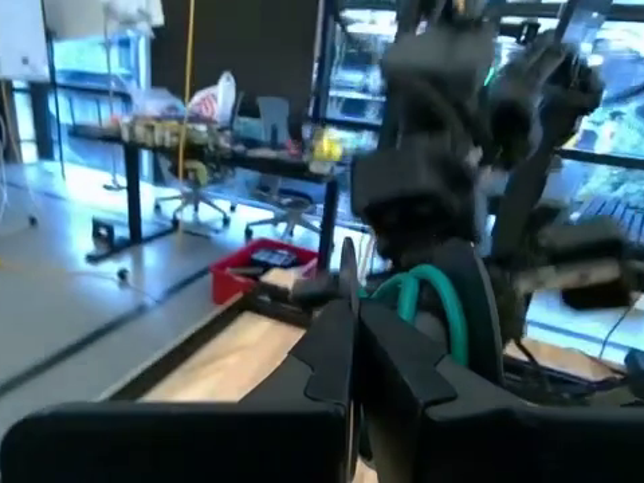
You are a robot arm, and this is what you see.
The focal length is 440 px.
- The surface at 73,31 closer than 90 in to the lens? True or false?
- false
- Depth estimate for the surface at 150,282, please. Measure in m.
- Estimated at 2.605 m.
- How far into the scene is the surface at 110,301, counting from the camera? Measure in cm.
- I'd estimate 234.2 cm.
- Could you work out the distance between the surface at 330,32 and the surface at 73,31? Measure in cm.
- Roughly 242.9 cm.
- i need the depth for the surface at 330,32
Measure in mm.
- Roughly 3248 mm from the viewpoint.
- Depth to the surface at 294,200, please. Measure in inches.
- 133.2 in or so.
